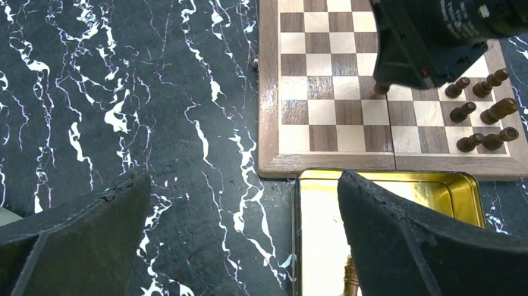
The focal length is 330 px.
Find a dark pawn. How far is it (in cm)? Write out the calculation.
Pixel: (458, 114)
Edge pixels: (450, 118), (475, 106)
Span in pixels = sqrt((475 - 450)^2 + (118 - 106)^2) = 28 px
Real span: about 2.7 cm
Distance = focal length * real span / span in pixels = 330 * 2.7 / 28 = 31.8 cm
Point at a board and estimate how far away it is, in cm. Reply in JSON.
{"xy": [333, 126], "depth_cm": 35.7}
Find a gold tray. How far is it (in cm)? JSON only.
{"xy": [444, 191], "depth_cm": 34.4}
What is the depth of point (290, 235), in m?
0.345
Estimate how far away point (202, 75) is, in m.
0.413
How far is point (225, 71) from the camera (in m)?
0.414
